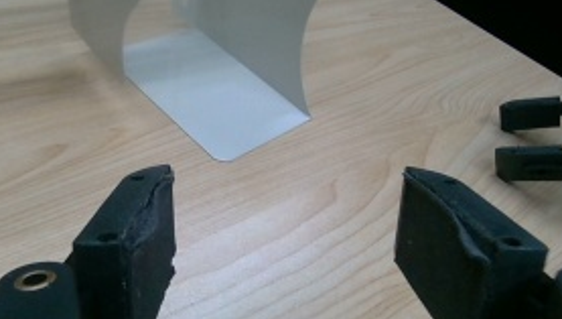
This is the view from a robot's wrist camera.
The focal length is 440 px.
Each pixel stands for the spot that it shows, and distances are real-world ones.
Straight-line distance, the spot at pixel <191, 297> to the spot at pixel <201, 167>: eight centimetres.
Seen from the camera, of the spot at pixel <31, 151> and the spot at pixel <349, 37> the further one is the spot at pixel <349, 37>.
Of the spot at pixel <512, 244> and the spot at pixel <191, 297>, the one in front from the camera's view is the spot at pixel <512, 244>.
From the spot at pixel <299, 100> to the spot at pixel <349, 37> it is fourteen centimetres.
